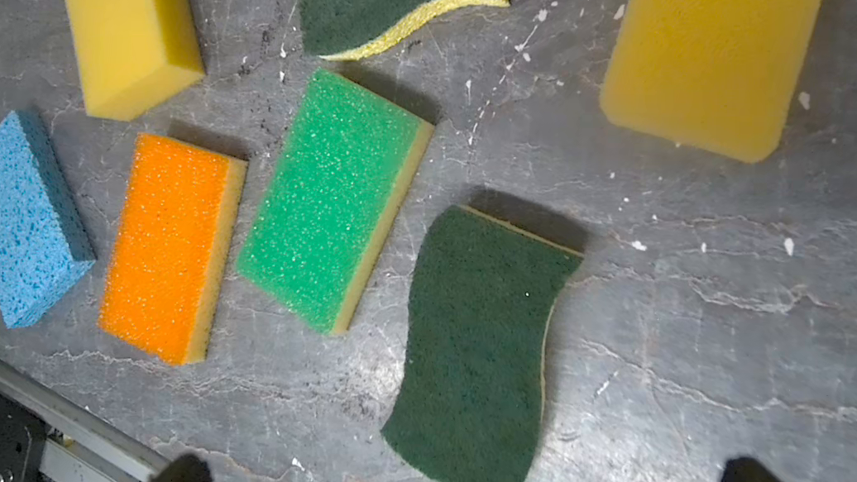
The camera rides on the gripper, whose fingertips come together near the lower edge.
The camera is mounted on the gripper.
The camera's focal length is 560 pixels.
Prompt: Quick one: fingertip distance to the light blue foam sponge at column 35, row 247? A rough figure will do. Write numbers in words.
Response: forty centimetres

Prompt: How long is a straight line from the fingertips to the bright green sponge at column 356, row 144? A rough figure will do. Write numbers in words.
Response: twenty centimetres

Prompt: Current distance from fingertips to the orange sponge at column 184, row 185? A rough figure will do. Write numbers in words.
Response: twenty-eight centimetres

